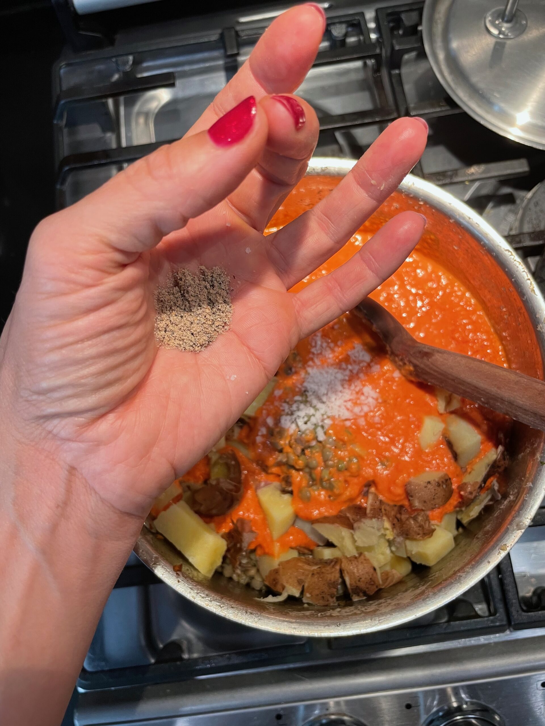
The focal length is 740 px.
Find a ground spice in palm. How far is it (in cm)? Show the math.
Pixel: (192, 308)
Opposite edges: (164, 347), (222, 269)
Span in pixels = √((222 − 164)² + (347 − 269)²) = 97 px
Real span ≈ 3.4 cm
Distance = focal length × real span / span in pixels = 740 × 3.4 / 97 = 25.9 cm
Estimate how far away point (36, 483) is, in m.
0.25
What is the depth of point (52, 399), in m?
0.24
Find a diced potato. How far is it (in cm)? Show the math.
Pixel: (192, 537)
Opposite edges: (165, 510), (218, 565)
Span in pixels = √((218 − 165)² + (565 − 510)²) = 76 px
Real span ≈ 3.1 cm
Distance = focal length × real span / span in pixels = 740 × 3.1 / 76 = 30.2 cm
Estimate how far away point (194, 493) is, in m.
0.30
